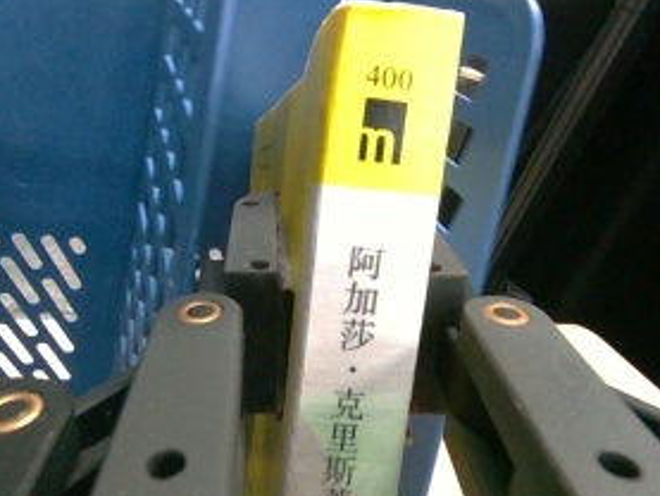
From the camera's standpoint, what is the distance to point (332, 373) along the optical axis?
3.03 inches

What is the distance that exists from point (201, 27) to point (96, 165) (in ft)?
0.309

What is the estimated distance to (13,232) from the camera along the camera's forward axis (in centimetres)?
19.5

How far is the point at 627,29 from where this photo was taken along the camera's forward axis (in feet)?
4.228

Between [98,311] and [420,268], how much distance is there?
195 mm

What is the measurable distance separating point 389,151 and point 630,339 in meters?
1.546

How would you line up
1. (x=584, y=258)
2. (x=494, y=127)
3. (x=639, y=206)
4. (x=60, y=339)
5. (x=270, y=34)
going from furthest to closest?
(x=584, y=258) > (x=639, y=206) > (x=60, y=339) > (x=270, y=34) > (x=494, y=127)

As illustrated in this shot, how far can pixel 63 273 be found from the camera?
213 mm

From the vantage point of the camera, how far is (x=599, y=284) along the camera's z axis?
1.454 m

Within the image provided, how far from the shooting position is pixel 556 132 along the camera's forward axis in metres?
1.448

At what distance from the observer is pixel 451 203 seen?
0.162 meters

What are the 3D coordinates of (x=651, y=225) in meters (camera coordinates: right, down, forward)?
(0.798, -0.057, 1.346)

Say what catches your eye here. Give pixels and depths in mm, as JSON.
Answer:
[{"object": "book", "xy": [370, 253], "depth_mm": 75}, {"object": "rack", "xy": [25, 137], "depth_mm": 178}]

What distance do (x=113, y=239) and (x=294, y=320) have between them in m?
0.158

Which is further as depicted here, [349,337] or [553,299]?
[553,299]

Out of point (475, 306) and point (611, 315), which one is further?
point (611, 315)

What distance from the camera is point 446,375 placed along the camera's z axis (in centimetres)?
8.3

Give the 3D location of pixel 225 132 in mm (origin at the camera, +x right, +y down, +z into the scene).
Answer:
(-42, -46, 205)
